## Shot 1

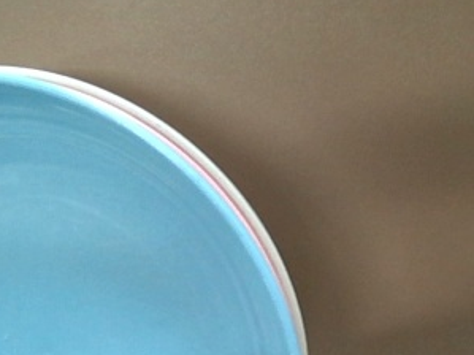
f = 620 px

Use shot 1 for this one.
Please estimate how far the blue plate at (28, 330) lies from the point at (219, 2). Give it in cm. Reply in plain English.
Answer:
The blue plate at (28, 330) and the point at (219, 2) sit about 12 centimetres from each other.
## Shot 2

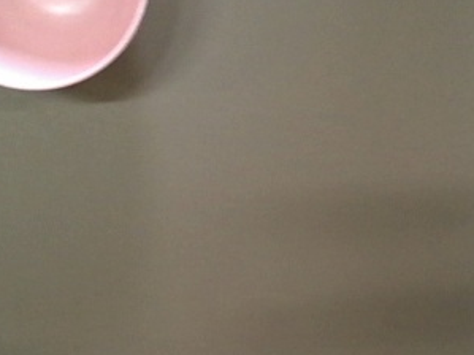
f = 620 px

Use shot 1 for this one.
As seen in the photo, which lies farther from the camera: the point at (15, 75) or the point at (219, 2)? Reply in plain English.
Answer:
Of the two, the point at (15, 75) and the point at (219, 2), the farther is the point at (219, 2).
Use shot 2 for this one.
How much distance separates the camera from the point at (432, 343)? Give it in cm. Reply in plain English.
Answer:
From the lens, the point at (432, 343) is about 43 centimetres away.
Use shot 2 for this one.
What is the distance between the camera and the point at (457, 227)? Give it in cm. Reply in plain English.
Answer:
Relative to the camera, the point at (457, 227) sits at a depth of 42 centimetres.
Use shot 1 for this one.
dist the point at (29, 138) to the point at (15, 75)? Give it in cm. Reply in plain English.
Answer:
The straight-line distance between the point at (29, 138) and the point at (15, 75) is 2 centimetres.
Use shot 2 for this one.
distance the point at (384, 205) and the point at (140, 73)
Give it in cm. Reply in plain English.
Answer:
Straight-line distance, the point at (384, 205) to the point at (140, 73): 19 centimetres.
